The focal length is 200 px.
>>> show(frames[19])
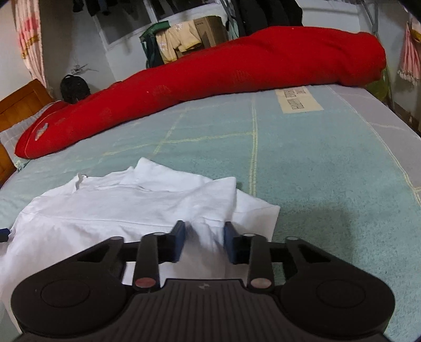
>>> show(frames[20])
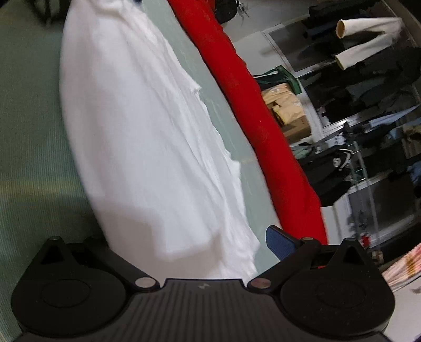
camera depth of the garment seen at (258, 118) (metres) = 0.590
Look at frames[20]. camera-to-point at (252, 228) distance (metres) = 0.357
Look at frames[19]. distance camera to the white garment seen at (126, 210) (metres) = 0.195
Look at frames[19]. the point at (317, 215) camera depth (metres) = 0.143
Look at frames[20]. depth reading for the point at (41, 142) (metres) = 0.086
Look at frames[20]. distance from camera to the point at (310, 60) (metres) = 1.982
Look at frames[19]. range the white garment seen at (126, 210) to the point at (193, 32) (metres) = 1.570
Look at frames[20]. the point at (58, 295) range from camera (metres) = 0.037
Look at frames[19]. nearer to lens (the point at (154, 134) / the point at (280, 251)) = point at (280, 251)
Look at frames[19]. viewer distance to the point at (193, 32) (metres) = 1.271
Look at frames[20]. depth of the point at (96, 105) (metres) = 0.132
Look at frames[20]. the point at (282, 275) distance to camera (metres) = 0.061
